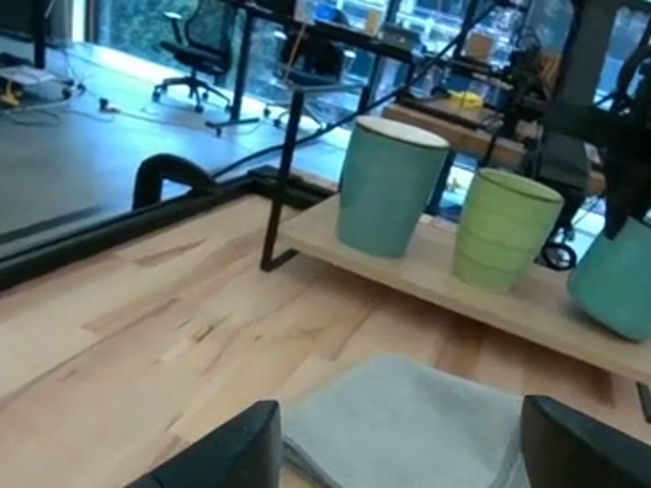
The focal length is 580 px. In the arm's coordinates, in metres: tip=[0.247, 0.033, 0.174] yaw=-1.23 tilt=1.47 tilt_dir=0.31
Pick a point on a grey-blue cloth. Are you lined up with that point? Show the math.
Grey-blue cloth: pixel (401, 435)
Where the gripper would land, going straight down: below the picture
Gap right in the picture ~ 0.074 m
Gap up in the picture ~ 0.226 m
Picture right, in the arm's axes = (cos(yaw), sin(yaw)) = (cos(-1.23), sin(-1.23)) = (0.334, -0.942)
Picture up, in the arm's axes = (-sin(yaw), cos(yaw)) = (0.942, 0.334)
Move = gap right * picture right + gap up * picture up = 0.074 * (0.334, -0.942) + 0.226 * (0.942, 0.334) = (0.238, 0.006) m
Target = tip + move = (0.247, 0.033) + (0.238, 0.006) = (0.485, 0.039) m
Length of the move = sqrt(0.238**2 + 0.006**2) = 0.238 m
Lined up (within 0.02 m)? 0.238 >= 0.02, so no
